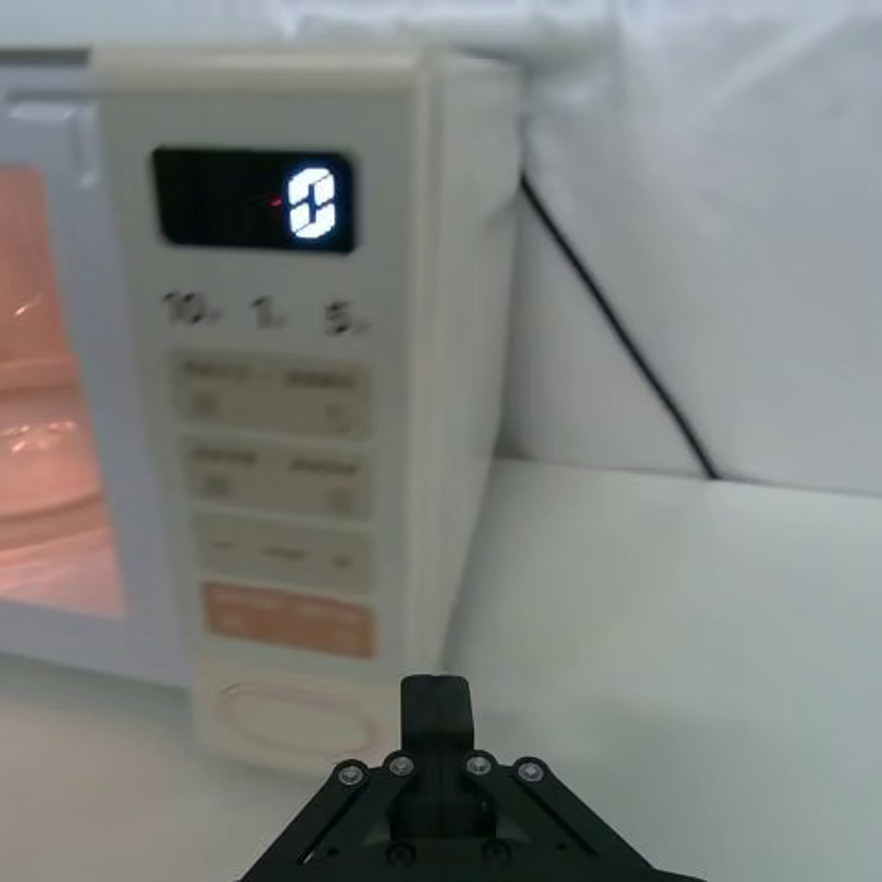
How far does the camera sit from the display at (x=282, y=201), in centimeters? Roughly is fine. Number only.

17

How wide must the gripper open to fit around the display at (x=282, y=201), in centimeters? Roughly is fine. Number only.

2

